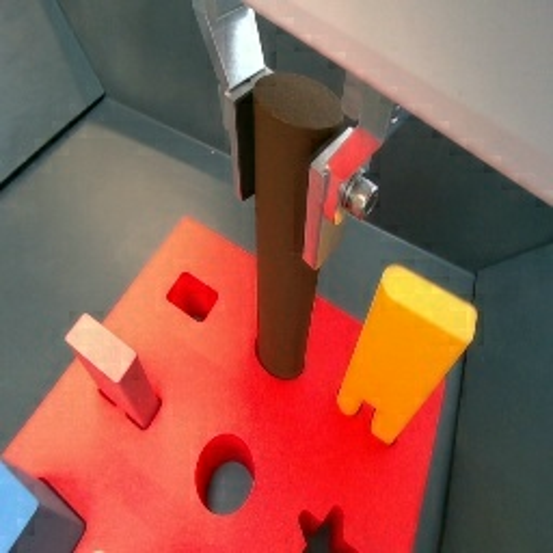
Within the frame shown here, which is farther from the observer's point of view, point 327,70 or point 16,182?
point 16,182

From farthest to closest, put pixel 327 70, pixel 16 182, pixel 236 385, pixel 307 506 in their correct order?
1. pixel 16 182
2. pixel 327 70
3. pixel 236 385
4. pixel 307 506

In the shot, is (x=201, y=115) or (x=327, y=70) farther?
(x=201, y=115)

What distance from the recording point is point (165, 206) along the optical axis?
0.370m

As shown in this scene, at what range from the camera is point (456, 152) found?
29.5 cm

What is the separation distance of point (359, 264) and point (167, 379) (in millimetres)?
206

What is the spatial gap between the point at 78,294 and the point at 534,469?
0.372 meters

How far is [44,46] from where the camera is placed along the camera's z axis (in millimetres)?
417

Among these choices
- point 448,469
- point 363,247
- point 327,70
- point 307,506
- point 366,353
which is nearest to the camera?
point 366,353

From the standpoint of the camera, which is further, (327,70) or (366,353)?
(327,70)

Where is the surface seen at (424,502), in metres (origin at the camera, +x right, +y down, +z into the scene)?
(0.113, 0.124, 0.244)

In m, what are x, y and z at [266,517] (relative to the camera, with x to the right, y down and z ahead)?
(-0.002, 0.104, 0.193)

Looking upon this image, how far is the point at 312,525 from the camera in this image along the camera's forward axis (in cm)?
20.5

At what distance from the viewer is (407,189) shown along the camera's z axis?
0.331m

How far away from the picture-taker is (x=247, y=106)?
0.456 ft

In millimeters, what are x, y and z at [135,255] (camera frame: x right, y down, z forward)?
(-136, -15, 339)

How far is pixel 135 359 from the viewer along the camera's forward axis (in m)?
0.181

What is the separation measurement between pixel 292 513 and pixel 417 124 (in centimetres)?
25.9

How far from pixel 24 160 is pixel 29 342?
0.190 metres

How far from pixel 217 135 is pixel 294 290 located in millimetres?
270

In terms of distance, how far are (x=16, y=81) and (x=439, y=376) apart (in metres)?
0.492

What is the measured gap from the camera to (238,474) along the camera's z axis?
9.64 inches

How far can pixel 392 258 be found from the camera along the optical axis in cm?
34.7
